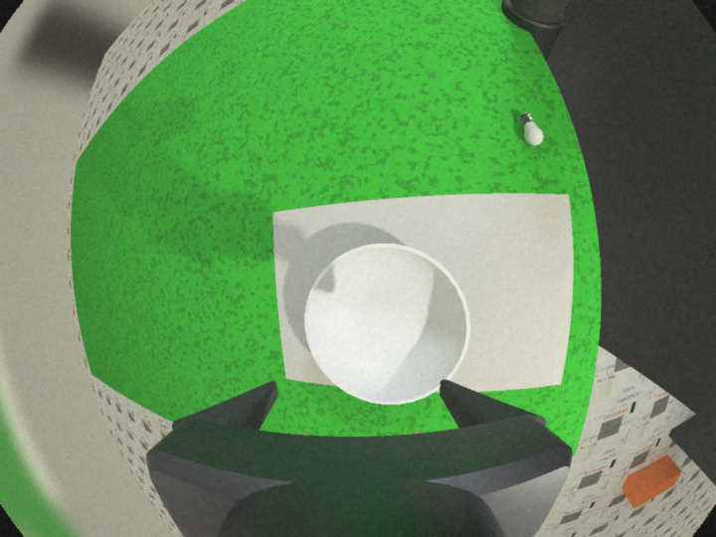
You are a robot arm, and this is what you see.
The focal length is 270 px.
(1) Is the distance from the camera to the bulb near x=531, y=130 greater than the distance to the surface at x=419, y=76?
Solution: nope
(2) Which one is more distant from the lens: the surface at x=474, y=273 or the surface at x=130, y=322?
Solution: My answer is the surface at x=130, y=322.
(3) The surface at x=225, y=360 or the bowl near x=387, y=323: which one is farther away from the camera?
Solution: The surface at x=225, y=360 lies farther out.
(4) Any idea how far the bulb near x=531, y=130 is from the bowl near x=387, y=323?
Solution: That's roughly 9.7 inches.
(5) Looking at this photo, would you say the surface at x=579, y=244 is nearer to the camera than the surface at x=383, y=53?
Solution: yep
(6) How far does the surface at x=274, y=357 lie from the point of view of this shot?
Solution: Around 12.4 inches.
